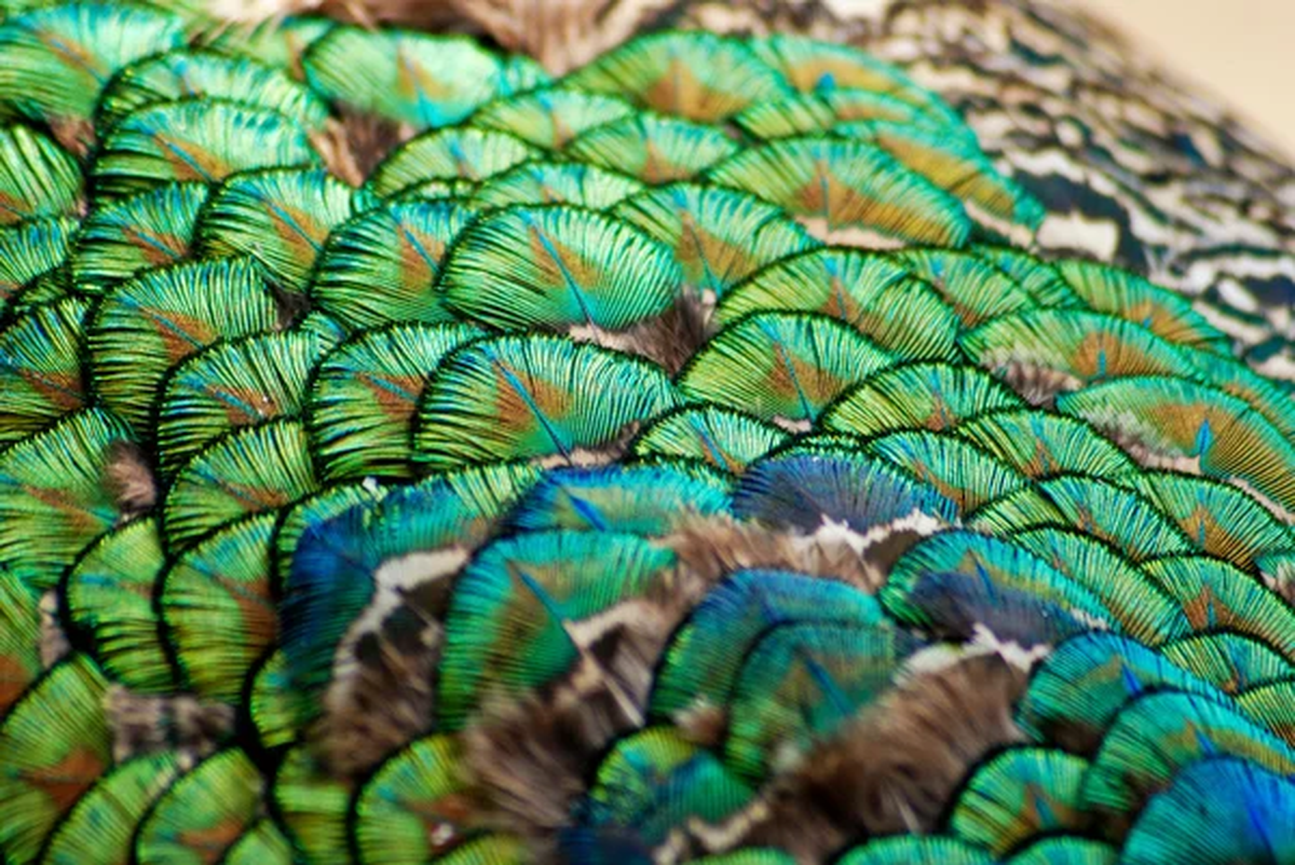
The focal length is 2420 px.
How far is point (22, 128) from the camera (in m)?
0.215
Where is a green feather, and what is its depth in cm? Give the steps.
Location: (534, 402)
Edges: (419, 417), (670, 382)
Size in pixels = sqrt((670 - 419)**2 + (417 - 382)**2) = 253 px
Actual size ~ 2.0 cm
Distance from the camera = focal length * actual size / size in pixels = 2420 * 2.0 / 253 = 19.1 cm
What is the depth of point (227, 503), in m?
0.187
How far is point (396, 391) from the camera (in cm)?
19.2
